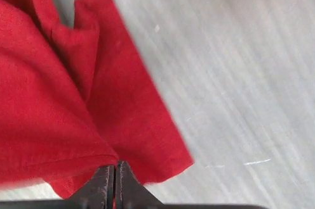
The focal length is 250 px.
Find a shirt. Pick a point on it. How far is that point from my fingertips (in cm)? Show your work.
Where the fingertips would meet: at (116, 165), depth ≈ 14.9 cm
Shirt: at (0, 111), depth ≈ 19.5 cm
Forward = object depth - fingertip depth = 19.5 - 14.9 = 4.6 cm
Right of the fingertips ≈ -9.2 cm
Down from the fingertips ≈ -3.7 cm
Distance = √(forward² + right² + down²) = √(4.6² + (-9.2)² + (-3.7)²) = 10.9 cm
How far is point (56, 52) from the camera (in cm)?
19.4
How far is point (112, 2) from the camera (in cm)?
21.0
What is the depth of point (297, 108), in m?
0.256
